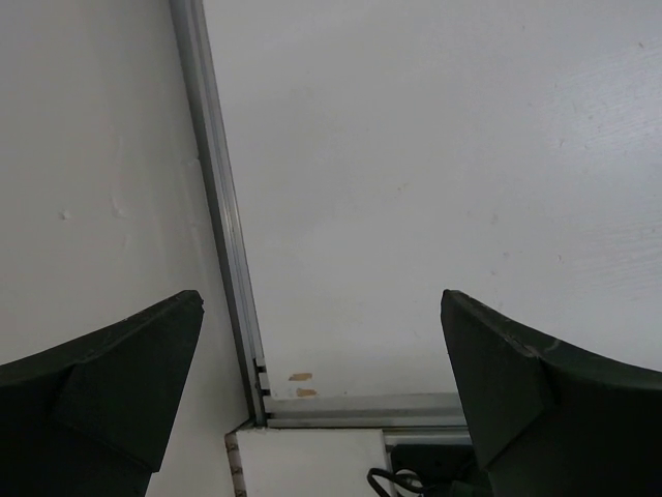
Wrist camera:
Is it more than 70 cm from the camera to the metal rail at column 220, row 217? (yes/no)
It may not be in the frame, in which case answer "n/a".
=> No
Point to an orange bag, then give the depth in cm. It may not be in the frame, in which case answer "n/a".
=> n/a
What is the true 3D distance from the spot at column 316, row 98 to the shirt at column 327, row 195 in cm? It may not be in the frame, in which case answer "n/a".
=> n/a
